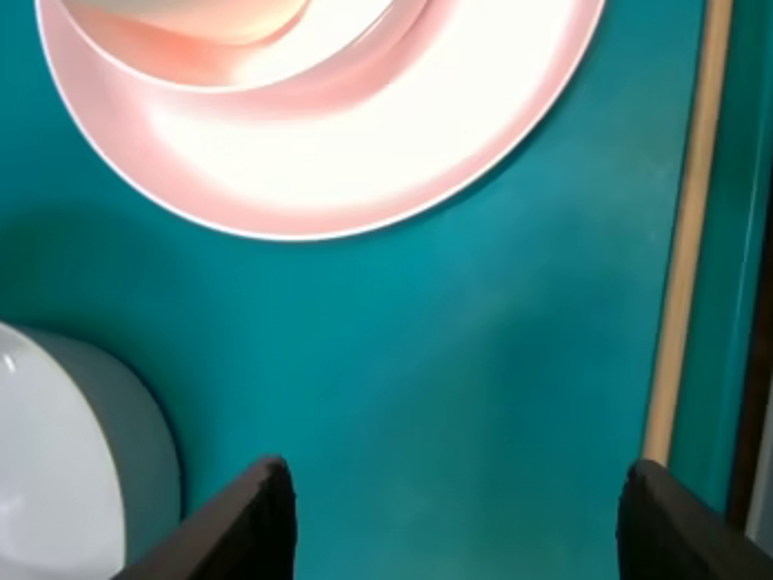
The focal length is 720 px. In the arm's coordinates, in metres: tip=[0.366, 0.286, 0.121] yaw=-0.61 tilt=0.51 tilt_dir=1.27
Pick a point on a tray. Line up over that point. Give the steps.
Tray: at (460, 558)
Going straight down, the gripper lands at: (525, 371)
Gap right in the image ≈ -0.020 m
Gap up in the image ≈ -0.057 m
Image right, in the arm's axes = (cos(yaw), sin(yaw)) = (cos(-0.61), sin(-0.61)) = (0.820, -0.573)
Image up, in the arm's axes = (-sin(yaw), cos(yaw)) = (0.573, 0.820)
Move = gap right · image right + gap up · image up = -0.020 · (0.820, -0.573) + (-0.057) · (0.573, 0.820) = (-0.049, -0.035) m
New position = tip + move = (0.366, 0.286) + (-0.049, -0.035) = (0.317, 0.251) m
Length of the move = √((-0.049)² + (-0.035)²) = 0.060 m
Already lined up (within 0.02 m)? 0.060 ≥ 0.02, so no
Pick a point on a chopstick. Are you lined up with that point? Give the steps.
Chopstick: at (683, 214)
Going straight down, the gripper lands at: (525, 371)
Gap right in the image ≈ 0.045 m
Gap up in the image ≈ 0.047 m
Image right, in the arm's axes = (cos(yaw), sin(yaw)) = (cos(-0.61), sin(-0.61)) = (0.820, -0.573)
Image up, in the arm's axes = (-sin(yaw), cos(yaw)) = (0.573, 0.820)
Move = gap right · image right + gap up · image up = 0.045 · (0.820, -0.573) + 0.047 · (0.573, 0.820) = (0.064, 0.013) m
New position = tip + move = (0.366, 0.286) + (0.064, 0.013) = (0.430, 0.299) m
Length of the move = √(0.064² + 0.013²) = 0.065 m
Lined up (within 0.02 m)? 0.065 ≥ 0.02, so no
